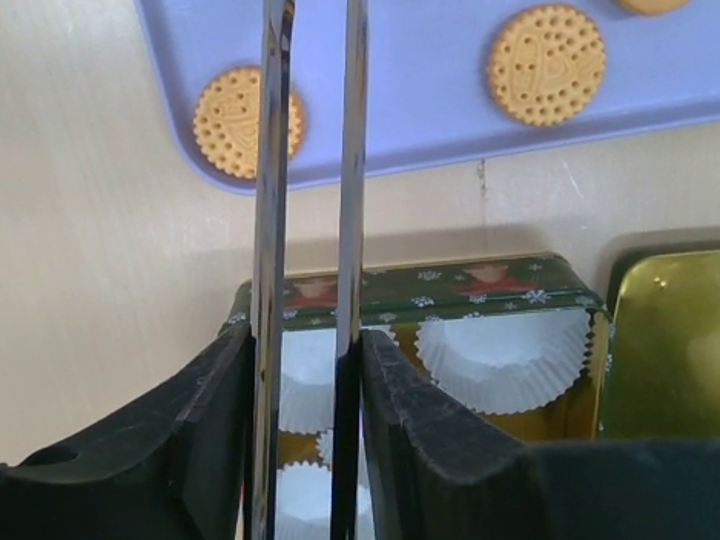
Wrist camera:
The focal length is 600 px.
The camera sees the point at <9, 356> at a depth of 12.5 in.
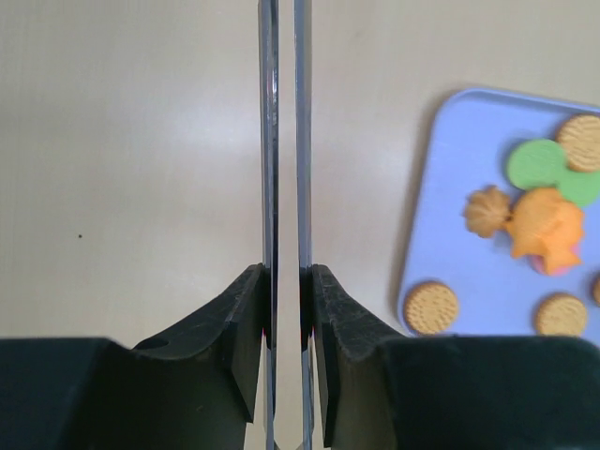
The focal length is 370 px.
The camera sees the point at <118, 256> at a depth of 12.1 in.
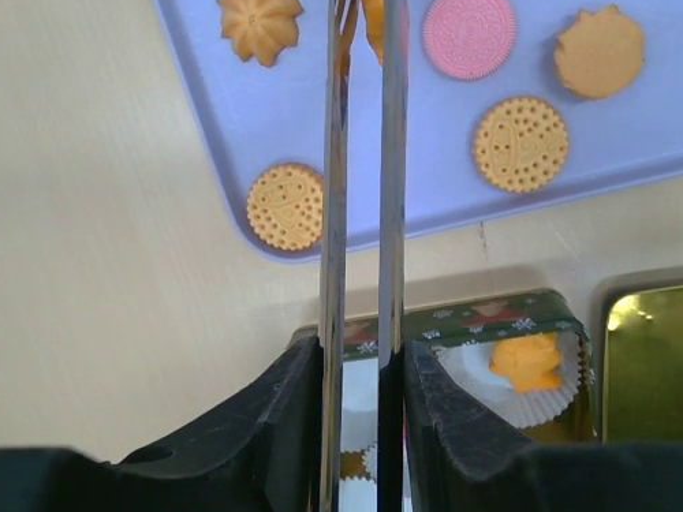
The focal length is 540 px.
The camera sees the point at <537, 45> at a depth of 10.4 in.
